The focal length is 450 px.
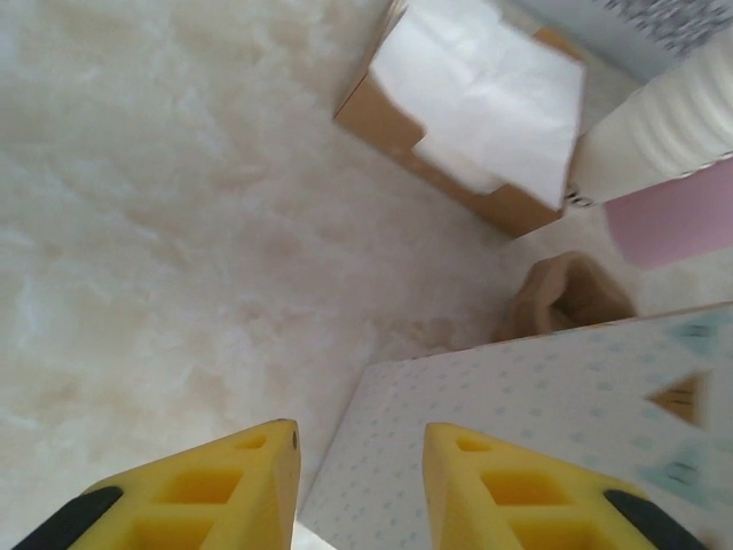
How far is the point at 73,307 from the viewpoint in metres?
0.26

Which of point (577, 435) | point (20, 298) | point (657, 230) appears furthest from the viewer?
point (657, 230)

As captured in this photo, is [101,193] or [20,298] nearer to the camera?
[20,298]

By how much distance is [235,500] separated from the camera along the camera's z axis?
0.06 meters

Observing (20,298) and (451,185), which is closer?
(20,298)

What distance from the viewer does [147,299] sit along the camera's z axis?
276 millimetres

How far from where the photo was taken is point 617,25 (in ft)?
1.95

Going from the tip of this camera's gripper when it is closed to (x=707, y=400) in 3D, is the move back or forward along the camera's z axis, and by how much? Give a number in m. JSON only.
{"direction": "forward", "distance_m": 0.025}

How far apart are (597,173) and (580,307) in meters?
0.13

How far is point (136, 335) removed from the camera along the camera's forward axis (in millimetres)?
269

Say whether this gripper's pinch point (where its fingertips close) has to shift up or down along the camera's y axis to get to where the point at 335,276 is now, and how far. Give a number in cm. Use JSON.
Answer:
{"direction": "up", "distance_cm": 3.6}

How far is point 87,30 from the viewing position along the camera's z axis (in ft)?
1.00

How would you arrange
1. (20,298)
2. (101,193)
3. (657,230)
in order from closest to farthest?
(20,298) → (101,193) → (657,230)

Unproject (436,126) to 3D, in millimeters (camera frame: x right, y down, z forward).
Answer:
(63, -122, 361)

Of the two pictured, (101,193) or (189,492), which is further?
(101,193)

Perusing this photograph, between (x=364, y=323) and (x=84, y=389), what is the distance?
0.18 m

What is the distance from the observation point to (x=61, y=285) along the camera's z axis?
0.26 metres

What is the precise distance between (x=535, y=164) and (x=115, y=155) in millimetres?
329

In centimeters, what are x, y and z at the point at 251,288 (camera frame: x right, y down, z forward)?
(-7.3, 0.6, 30.7)

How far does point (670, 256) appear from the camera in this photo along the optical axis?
47.9cm

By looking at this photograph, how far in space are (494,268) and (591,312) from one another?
8.8cm

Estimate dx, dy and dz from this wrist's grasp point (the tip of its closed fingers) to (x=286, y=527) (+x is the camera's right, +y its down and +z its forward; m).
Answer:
(-0.014, 0.012, -0.011)

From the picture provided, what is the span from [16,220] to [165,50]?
16.0cm

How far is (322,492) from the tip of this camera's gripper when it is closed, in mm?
206

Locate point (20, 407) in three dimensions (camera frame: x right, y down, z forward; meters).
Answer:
(-0.179, 0.068, 0.235)

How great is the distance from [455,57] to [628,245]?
11.23 inches

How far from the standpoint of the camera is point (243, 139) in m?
0.33
